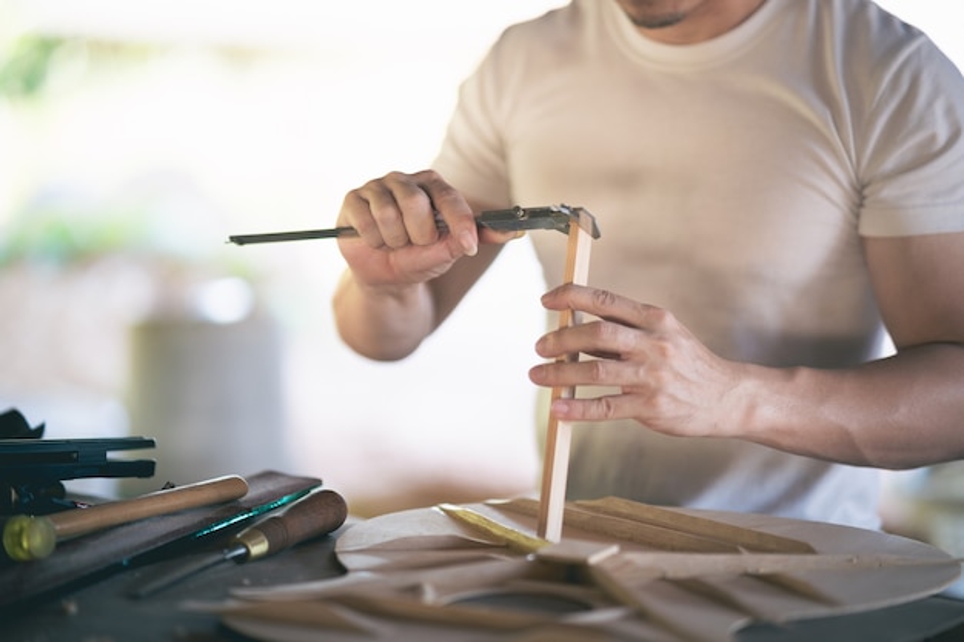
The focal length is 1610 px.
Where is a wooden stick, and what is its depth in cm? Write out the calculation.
Location: (561, 428)
Opposite edges: (548, 539), (579, 225)
Size in the image = sqrt((579 - 548)**2 + (539 - 225)**2) = 316 px
Real size ~ 22.8 cm
Distance from the camera = focal length * real size / size in the image = 1610 * 22.8 / 316 = 116.2 cm
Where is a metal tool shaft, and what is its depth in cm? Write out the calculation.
Location: (484, 220)
Opposite edges: (228, 239), (592, 217)
Size in the image = sqrt((592 - 228)**2 + (239 - 217)**2) = 365 px
Real size ~ 25.8 cm
Distance from the camera = focal length * real size / size in the image = 1610 * 25.8 / 365 = 113.8 cm
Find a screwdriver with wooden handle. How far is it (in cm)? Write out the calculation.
Location: (264, 538)
Opposite edges: (130, 595), (345, 504)
Size in the image = sqrt((345 - 130)**2 + (595 - 504)**2) = 233 px
Real size ~ 16.5 cm
Distance from the camera = focal length * real size / size in the image = 1610 * 16.5 / 233 = 114.0 cm
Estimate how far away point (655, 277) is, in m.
1.446
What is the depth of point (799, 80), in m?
1.384
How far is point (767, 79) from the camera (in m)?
1.403
